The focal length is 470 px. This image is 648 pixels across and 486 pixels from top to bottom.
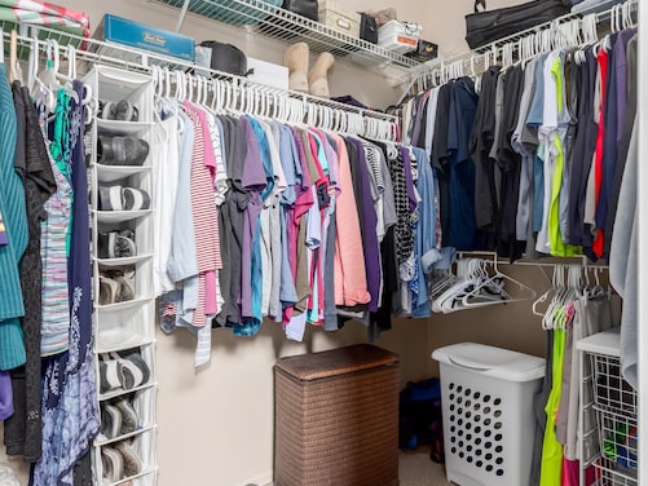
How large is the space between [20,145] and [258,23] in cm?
129

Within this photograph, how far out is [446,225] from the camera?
224 centimetres

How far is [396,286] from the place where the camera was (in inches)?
80.5

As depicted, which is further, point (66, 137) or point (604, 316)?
point (604, 316)

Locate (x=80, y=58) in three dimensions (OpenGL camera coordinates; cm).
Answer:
(-81, 61, -161)

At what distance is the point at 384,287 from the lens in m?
2.04

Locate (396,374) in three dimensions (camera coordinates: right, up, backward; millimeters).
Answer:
(342, -619, -2171)

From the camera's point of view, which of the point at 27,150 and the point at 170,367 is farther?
the point at 170,367

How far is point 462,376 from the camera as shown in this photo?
82.0 inches

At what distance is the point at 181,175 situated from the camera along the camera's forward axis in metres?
1.61

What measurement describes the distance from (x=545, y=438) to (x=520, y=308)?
72 centimetres

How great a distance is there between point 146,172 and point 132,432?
34.1 inches

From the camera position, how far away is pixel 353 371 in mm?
2042

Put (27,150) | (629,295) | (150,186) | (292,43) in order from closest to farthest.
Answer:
(629,295), (27,150), (150,186), (292,43)

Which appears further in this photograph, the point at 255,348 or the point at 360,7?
the point at 360,7

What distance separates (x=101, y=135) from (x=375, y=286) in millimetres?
1149

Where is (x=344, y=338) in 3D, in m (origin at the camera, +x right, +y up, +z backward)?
(0.11, -0.51, -2.47)

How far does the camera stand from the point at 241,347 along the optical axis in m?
2.11

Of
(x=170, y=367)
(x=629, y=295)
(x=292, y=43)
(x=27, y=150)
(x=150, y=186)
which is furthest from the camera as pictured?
(x=292, y=43)

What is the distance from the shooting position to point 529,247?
188 cm

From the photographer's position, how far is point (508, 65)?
2.19 m

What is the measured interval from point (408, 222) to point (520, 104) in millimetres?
674

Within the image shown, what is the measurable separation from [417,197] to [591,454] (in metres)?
1.24
